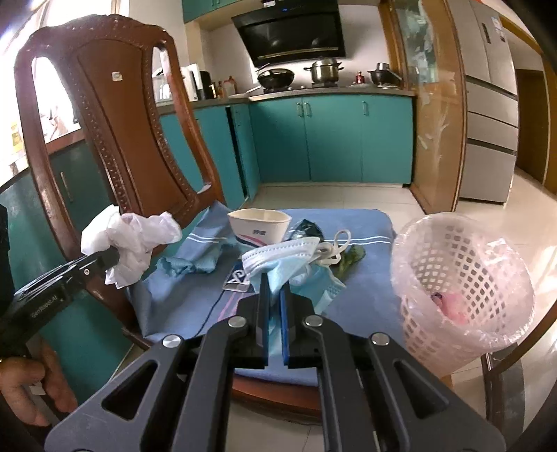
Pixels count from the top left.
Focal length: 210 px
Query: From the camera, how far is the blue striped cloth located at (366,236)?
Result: 14.8 inches
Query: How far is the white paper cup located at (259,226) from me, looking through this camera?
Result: 12.2 inches
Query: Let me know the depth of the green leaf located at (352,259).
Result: 12.9 inches
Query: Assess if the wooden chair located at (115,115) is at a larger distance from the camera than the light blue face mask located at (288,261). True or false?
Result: True
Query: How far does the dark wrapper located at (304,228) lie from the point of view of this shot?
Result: 13.2 inches
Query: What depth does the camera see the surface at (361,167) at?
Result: 61.0 inches
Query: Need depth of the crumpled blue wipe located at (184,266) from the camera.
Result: 14.4 inches
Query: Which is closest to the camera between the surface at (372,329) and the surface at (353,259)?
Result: The surface at (372,329)
